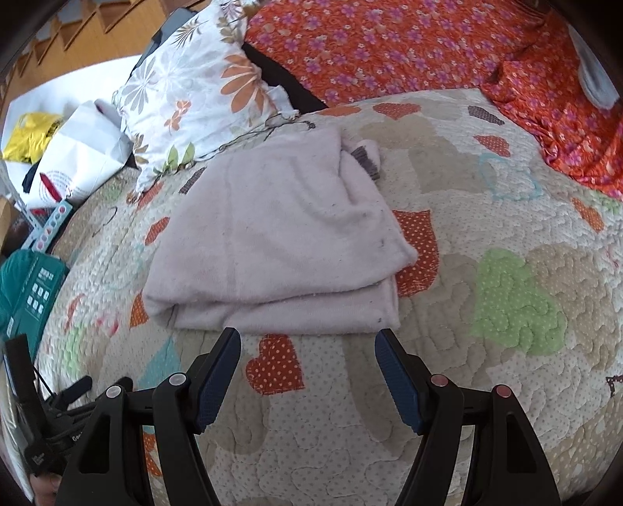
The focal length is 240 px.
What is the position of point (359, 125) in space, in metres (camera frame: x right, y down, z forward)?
(0.084, -0.228, 0.330)

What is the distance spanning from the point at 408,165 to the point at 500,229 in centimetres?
13.4

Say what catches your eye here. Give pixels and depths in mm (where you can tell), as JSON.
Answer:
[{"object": "floral pillow", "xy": [194, 97], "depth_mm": 376}, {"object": "orange flowered cloth", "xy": [389, 46]}, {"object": "long box", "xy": [46, 230]}, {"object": "pale pink garment", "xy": [280, 237], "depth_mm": 179}, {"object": "heart-patterned quilt", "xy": [486, 350], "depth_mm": 113}]

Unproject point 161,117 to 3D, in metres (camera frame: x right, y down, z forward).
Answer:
(-0.355, -0.364, 0.412)

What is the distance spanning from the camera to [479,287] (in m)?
0.141

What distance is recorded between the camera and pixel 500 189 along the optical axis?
19.0cm

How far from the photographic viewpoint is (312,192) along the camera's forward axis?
0.189 m

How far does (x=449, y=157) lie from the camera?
0.237 meters

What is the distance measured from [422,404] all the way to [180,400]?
0.261 feet

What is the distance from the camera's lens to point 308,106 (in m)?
0.471

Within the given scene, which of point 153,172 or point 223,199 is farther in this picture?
point 153,172

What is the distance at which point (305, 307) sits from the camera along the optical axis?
0.521 ft

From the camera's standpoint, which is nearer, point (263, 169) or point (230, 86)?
point (263, 169)

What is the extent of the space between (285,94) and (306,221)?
42.9 centimetres

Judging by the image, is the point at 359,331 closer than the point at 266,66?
Yes

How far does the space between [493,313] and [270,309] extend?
0.158 metres

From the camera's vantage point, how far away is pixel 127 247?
358 mm

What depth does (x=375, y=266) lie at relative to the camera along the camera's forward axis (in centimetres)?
15.1
